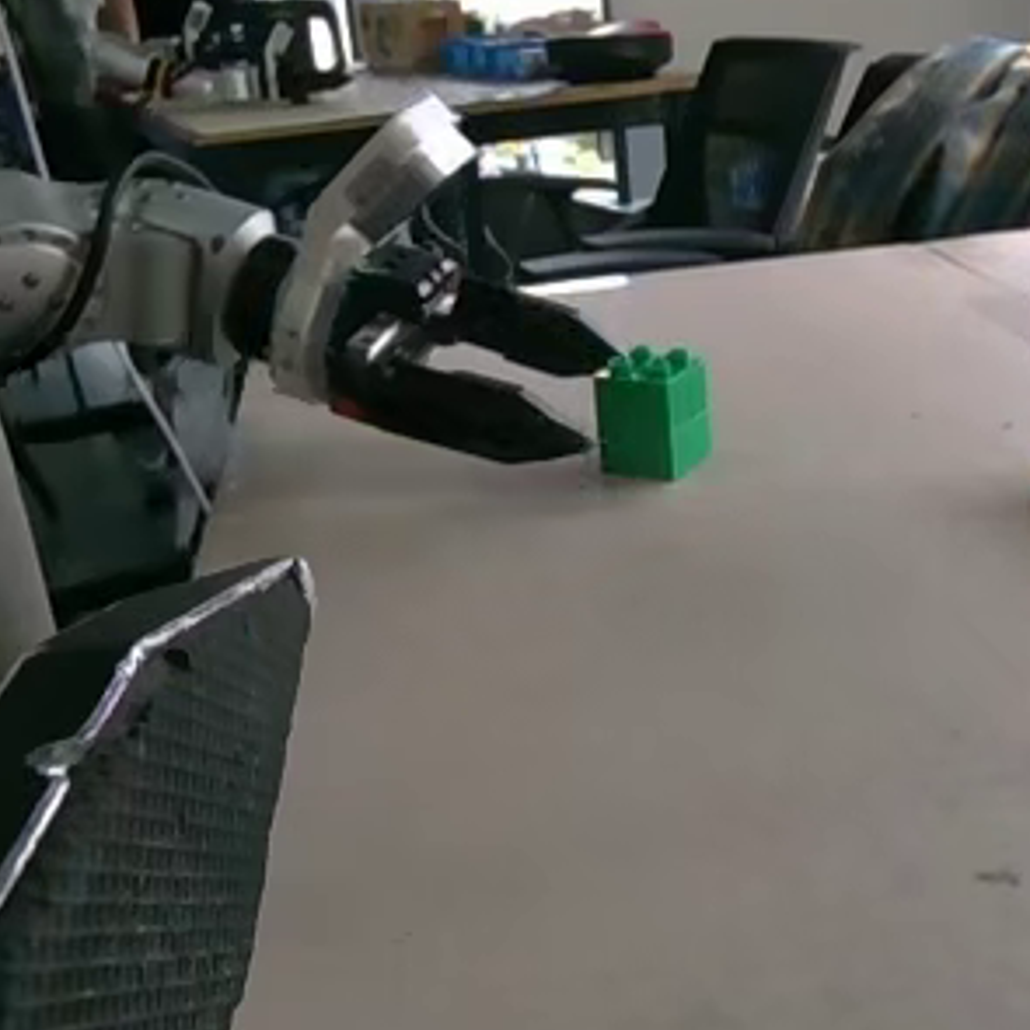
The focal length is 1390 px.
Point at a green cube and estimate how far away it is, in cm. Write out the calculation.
Location: (658, 434)
Opposite edges: (654, 350), (654, 480)
Span in the image = 480 - 350 = 130 px
Actual span ~ 4.5 cm
Distance from the camera = focal length * actual span / span in the image = 1390 * 4.5 / 130 = 48.1 cm
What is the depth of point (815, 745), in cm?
32.0
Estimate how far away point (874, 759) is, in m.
0.31
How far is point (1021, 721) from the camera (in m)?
0.32
